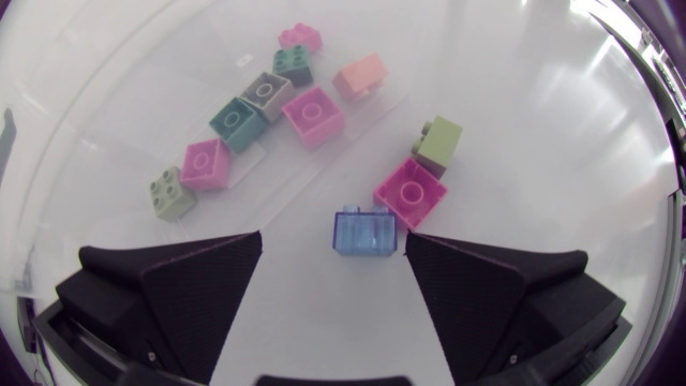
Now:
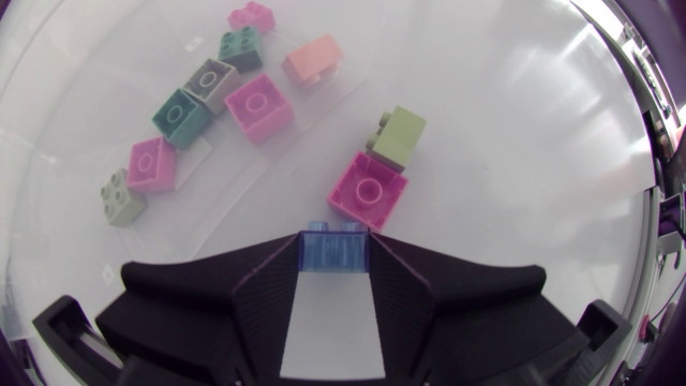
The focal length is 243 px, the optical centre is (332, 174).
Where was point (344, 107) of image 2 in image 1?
[389, 120]
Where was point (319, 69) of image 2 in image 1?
[368, 83]
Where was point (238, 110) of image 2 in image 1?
[295, 117]
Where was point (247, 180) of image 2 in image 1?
[299, 182]
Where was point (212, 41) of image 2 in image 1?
[263, 58]
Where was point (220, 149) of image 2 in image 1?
[274, 154]
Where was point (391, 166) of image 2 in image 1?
[433, 168]
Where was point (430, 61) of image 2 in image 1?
[464, 79]
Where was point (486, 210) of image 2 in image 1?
[518, 214]
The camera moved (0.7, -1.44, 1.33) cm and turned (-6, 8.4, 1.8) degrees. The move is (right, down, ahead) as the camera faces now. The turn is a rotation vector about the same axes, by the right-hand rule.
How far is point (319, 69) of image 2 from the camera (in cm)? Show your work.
In image 1: (368, 83)
Lens distortion: too large to triangulate
Estimated depth ≈ 13.3 cm
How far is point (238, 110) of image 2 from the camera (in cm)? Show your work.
In image 1: (295, 117)
Lens distortion: too large to triangulate
Estimated depth ≈ 13.5 cm
